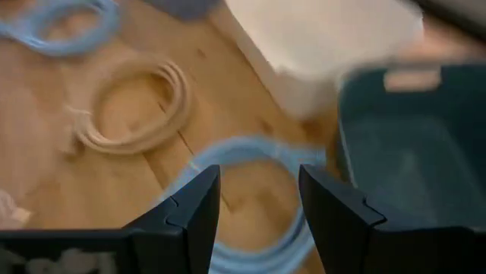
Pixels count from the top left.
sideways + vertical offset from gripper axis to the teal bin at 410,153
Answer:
15.6 cm right, then 4.6 cm down
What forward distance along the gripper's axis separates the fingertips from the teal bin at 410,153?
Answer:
12.6 cm
